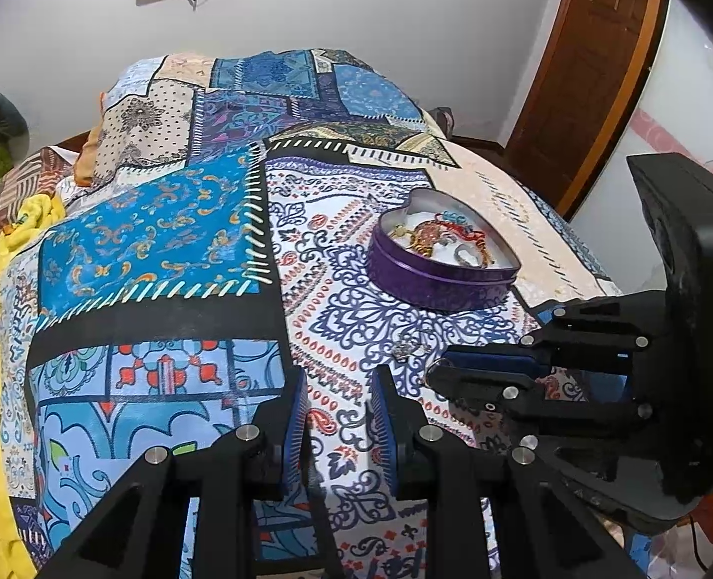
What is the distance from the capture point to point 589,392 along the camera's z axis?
0.474ft

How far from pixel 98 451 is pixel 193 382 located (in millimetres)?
65

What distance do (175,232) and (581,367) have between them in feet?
0.874

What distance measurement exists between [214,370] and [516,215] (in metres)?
0.335

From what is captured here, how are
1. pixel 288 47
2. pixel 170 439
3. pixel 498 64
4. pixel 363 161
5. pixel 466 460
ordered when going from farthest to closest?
pixel 498 64, pixel 288 47, pixel 363 161, pixel 170 439, pixel 466 460

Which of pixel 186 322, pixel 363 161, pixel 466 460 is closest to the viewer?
pixel 466 460

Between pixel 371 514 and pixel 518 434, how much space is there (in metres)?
0.071

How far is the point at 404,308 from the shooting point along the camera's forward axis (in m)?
0.182

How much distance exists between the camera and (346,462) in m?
0.127

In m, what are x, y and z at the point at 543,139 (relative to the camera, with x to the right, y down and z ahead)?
(1.198, -0.956, 1.507)

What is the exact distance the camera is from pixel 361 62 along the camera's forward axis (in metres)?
0.672

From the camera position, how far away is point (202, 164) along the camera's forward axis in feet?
0.830

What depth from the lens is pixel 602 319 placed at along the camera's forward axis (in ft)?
0.380

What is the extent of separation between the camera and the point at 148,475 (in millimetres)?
52

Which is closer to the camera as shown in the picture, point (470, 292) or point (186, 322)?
point (186, 322)

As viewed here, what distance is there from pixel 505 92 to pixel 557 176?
700 millimetres

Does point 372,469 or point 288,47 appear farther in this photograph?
point 288,47

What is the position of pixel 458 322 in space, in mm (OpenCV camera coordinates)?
(64, 20, 184)

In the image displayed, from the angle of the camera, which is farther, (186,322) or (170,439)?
(186,322)

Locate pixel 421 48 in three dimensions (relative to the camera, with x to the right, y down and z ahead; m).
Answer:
(0.364, -1.291, 1.240)

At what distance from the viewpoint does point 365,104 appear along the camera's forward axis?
0.622m

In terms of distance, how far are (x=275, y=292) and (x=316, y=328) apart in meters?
0.033

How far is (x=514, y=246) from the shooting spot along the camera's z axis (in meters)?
0.267
